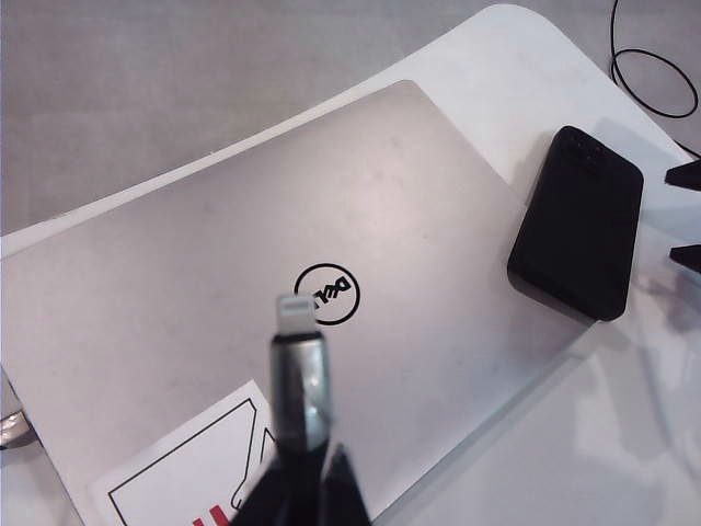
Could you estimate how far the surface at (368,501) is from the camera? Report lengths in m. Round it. 0.26
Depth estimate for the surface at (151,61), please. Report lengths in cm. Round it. 124
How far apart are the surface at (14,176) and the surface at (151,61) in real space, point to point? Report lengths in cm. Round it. 43
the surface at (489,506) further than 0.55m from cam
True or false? false
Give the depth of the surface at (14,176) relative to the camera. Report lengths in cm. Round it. 105
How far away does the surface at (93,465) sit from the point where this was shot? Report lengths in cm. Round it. 24
